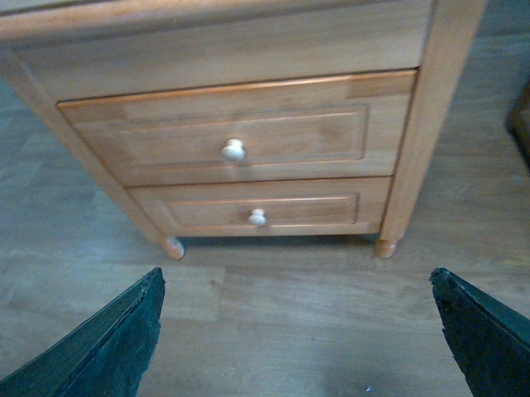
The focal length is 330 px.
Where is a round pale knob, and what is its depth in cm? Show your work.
Position in the image: (233, 152)
Edge pixels: (222, 150), (243, 150)
Size in pixels = 243 - 222 = 21 px
Actual size ≈ 2.4 cm
Distance = focal length · actual size / size in pixels = 330 · 2.4 / 21 = 37.7 cm
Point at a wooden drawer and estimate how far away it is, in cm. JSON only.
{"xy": [365, 36], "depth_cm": 26.9}
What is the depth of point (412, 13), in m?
0.25
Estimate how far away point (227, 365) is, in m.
0.56
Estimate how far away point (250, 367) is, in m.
0.55
